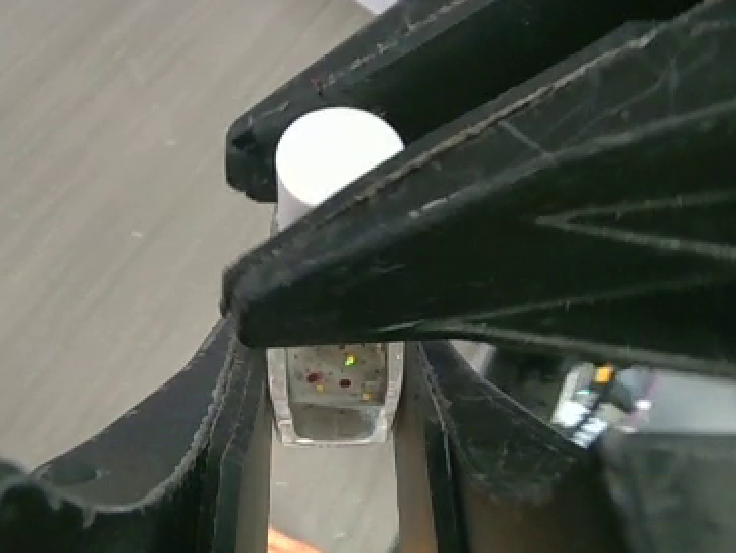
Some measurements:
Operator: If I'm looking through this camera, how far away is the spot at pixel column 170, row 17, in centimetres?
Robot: ~72.1 centimetres
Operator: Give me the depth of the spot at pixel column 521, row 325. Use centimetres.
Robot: ~9.8 centimetres
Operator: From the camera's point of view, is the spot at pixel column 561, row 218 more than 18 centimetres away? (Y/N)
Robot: N
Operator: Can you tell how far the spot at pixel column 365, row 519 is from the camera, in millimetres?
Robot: ~591 millimetres
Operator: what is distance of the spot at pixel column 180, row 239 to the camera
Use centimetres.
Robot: ~63.0 centimetres
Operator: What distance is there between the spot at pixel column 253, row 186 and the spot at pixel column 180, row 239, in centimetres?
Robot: ~53.3 centimetres
